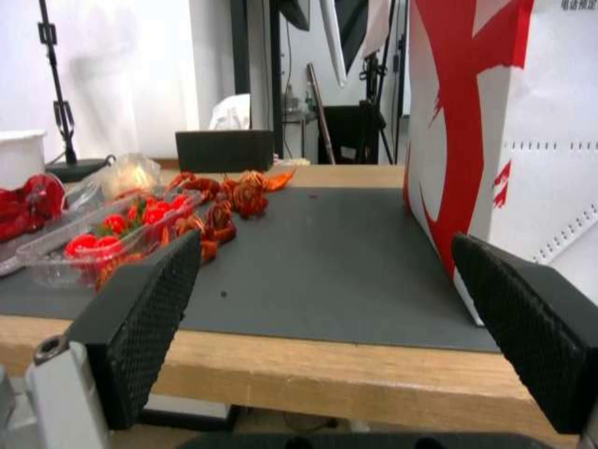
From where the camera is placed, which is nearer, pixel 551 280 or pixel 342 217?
pixel 551 280

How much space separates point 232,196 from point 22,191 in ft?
0.912

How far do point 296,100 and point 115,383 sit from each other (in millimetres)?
2070

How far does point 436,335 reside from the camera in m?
0.210

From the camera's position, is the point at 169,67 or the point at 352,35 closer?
the point at 169,67

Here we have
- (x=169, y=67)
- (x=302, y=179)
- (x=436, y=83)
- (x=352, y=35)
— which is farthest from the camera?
(x=352, y=35)

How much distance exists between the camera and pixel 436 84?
0.879 ft

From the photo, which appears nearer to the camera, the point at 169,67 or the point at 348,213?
the point at 348,213

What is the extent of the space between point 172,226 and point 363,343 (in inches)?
9.02

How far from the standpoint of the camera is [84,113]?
0.920 metres

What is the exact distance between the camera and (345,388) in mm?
180

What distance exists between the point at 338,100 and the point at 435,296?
8.464 feet

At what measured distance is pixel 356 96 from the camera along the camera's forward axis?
262.7 centimetres

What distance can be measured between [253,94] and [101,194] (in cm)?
72.7

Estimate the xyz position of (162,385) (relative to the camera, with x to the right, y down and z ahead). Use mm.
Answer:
(-91, 80, 200)

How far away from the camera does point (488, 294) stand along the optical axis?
0.319 ft

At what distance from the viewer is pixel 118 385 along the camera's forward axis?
0.069 m

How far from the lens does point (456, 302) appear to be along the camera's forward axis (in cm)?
24.3

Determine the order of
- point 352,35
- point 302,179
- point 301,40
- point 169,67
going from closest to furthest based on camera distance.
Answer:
1. point 302,179
2. point 169,67
3. point 352,35
4. point 301,40

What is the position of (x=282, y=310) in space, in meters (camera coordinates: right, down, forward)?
(-0.014, 0.051, 0.242)

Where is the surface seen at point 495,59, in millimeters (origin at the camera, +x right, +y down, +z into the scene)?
(123, -79, 189)

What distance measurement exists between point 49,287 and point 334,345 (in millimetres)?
260

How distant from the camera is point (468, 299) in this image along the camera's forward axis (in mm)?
230
